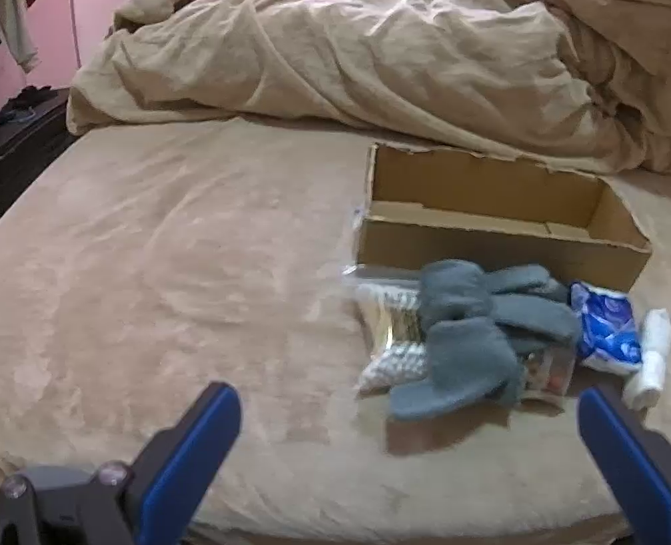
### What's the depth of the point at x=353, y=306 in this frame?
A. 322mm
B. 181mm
A

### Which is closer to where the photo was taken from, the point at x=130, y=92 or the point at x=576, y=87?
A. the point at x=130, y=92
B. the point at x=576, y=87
B

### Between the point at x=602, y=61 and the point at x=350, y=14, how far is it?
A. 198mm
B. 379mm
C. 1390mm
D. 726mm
B

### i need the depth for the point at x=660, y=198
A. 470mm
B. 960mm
A

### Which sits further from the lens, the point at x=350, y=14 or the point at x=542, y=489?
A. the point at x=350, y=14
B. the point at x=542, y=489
A

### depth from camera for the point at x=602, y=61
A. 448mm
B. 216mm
A

